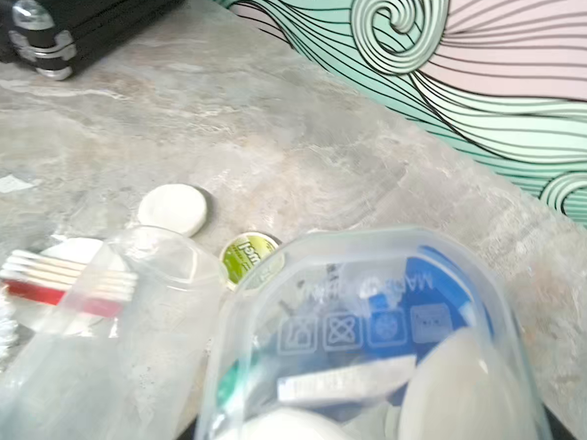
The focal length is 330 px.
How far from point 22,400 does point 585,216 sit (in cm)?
54.1

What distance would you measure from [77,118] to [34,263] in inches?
5.18

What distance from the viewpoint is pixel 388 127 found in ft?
1.363

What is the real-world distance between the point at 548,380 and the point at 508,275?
0.099 m

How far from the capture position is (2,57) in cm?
34.6

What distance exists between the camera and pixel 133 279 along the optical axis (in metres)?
0.269

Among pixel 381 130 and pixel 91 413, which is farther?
pixel 381 130

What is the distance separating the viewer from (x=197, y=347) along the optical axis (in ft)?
0.825

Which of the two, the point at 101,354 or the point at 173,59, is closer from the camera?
the point at 101,354

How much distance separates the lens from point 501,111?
13.79 inches

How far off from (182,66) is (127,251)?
215mm

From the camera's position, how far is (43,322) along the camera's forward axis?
24.8 cm

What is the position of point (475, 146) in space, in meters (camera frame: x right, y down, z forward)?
(0.238, -0.090, 0.392)

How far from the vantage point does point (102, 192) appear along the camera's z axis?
30.2cm

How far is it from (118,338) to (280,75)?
315 mm

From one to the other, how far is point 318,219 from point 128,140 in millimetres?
179

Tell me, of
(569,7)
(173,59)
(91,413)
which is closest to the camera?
(91,413)

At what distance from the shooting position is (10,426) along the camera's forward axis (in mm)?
223

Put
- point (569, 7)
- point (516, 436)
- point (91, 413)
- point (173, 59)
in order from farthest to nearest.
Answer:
point (173, 59) > point (569, 7) > point (91, 413) > point (516, 436)

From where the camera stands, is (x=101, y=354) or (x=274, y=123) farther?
(x=274, y=123)

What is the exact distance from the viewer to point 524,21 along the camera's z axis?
11.47 inches

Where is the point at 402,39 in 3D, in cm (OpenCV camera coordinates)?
(13.4, -20.5, 37.7)

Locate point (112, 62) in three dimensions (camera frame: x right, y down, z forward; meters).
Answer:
(-0.175, -0.150, 0.378)
